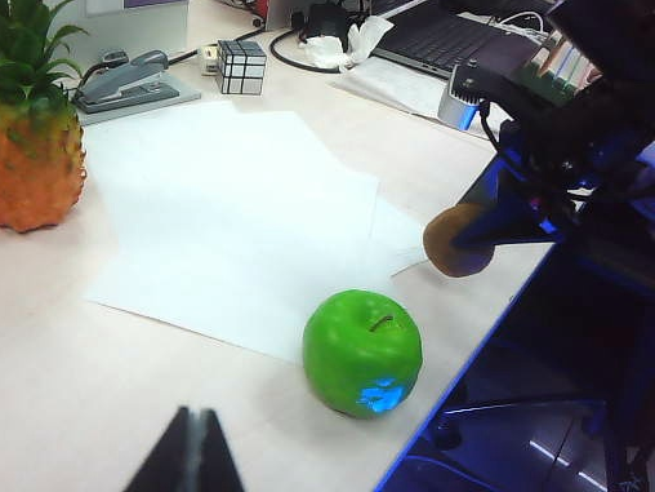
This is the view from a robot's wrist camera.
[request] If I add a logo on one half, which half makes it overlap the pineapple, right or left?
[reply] Left
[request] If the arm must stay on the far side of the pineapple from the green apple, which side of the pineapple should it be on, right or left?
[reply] Left
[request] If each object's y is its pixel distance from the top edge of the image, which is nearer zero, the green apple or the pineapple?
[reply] The pineapple
